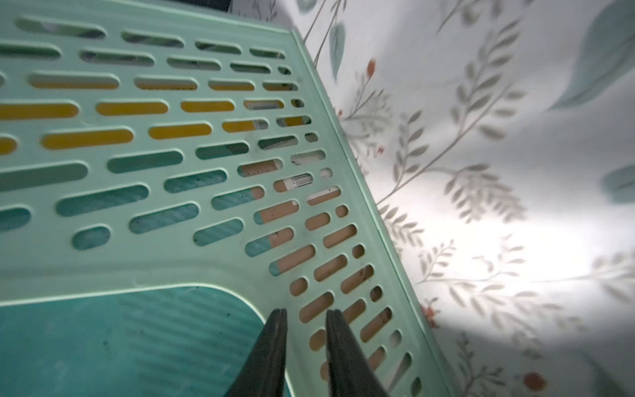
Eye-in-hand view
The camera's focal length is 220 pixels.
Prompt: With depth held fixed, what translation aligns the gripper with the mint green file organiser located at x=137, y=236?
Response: 6.8 centimeters left, 3.5 centimeters up

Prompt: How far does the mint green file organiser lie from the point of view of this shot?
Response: 8.8 centimeters

